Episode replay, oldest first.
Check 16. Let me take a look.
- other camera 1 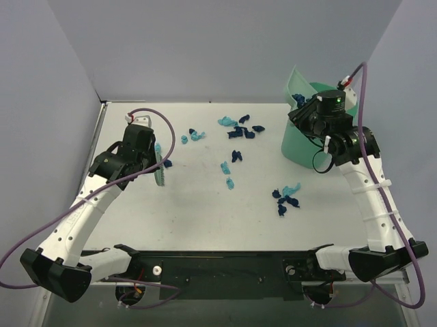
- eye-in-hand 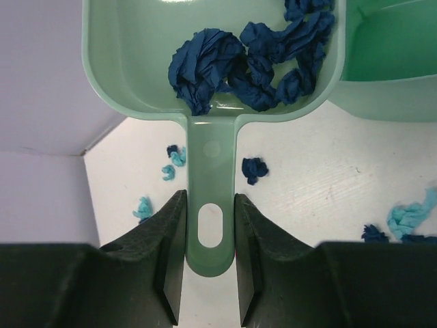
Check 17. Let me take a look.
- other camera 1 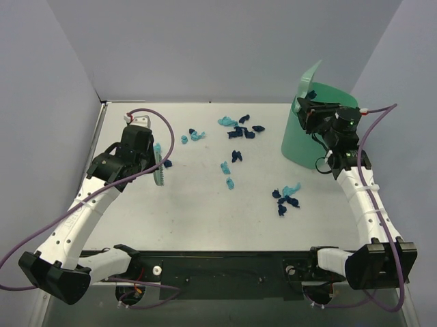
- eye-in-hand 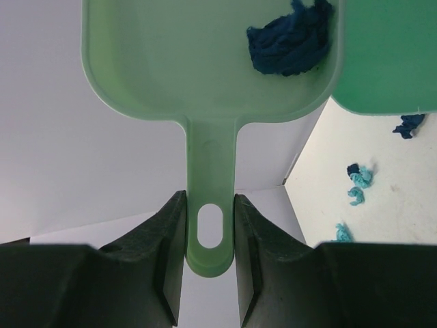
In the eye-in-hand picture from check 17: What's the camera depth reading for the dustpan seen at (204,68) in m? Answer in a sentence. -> From where the picture was taken, the dustpan seen at (204,68) is about 0.15 m away.
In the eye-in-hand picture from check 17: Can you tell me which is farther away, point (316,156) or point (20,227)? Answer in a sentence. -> Between point (316,156) and point (20,227), the greater distance from the camera belongs to point (20,227).
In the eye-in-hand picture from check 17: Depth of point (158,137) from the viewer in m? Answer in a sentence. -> The camera sees point (158,137) at a depth of 0.66 m.
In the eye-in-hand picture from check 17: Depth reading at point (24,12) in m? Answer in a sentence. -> Point (24,12) has a depth from the camera of 0.38 m.
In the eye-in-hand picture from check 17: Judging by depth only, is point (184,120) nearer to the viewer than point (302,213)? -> yes
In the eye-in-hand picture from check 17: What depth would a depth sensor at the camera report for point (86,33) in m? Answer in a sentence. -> Point (86,33) is at a depth of 0.13 m.
